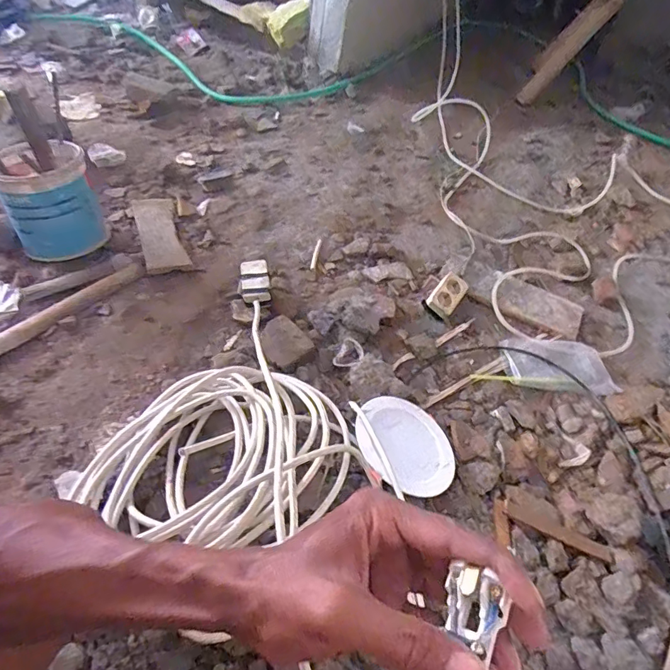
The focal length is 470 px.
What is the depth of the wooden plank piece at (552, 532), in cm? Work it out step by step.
Opposite edges: (504, 505), (613, 559)
Actual size ~ 19.2 cm
Size in the image = sqrt((613 - 504)**2 + (559 - 505)**2) = 122 px
Distance from the camera = focal length * actual size / size in the image = 470 * 19.2 / 122 = 74.0 cm
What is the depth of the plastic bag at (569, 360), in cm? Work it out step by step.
Opposite edges: (500, 343), (619, 391)
Actual size ~ 26.3 cm
Size in the image = sqrt((619 - 500)**2 + (391 - 343)**2) = 128 px
Distance from the camera = focal length * actual size / size in the image = 470 * 26.3 / 128 = 96.6 cm
